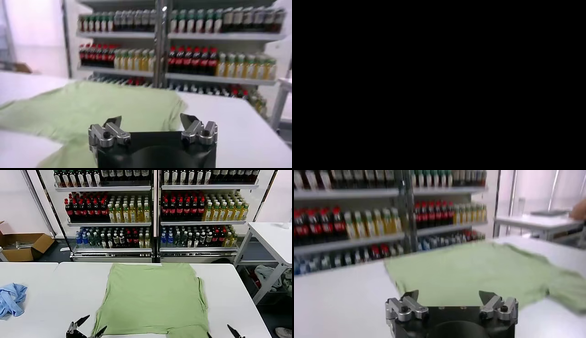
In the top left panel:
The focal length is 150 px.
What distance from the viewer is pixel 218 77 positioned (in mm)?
869

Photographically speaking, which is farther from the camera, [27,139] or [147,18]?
[147,18]

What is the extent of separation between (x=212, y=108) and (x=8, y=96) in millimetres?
595

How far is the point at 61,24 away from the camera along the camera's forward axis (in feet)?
5.397

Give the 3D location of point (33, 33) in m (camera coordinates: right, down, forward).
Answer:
(-1.346, -0.610, 1.766)

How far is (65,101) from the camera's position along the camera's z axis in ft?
1.408

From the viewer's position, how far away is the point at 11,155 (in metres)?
0.261

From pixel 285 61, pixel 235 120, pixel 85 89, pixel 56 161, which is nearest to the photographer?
pixel 56 161

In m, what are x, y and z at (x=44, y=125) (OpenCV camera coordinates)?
(-0.227, 0.087, 0.332)

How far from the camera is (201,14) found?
0.837 meters

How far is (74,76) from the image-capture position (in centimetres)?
178.6

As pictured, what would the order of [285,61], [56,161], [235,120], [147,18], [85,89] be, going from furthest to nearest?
1. [285,61]
2. [147,18]
3. [85,89]
4. [235,120]
5. [56,161]

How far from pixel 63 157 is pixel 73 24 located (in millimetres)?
1690

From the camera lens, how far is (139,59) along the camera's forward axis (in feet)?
3.181

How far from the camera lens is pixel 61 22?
1634 mm

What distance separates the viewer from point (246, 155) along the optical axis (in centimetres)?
28.3

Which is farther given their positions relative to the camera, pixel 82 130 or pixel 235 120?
pixel 235 120

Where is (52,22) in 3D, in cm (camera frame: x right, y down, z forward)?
(-104.4, -70.2, 165.5)

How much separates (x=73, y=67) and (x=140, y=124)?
1695mm

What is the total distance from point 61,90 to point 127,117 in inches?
10.36

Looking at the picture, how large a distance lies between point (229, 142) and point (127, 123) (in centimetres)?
22.2

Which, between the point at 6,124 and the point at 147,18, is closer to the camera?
the point at 6,124

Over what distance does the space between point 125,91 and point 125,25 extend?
0.667m
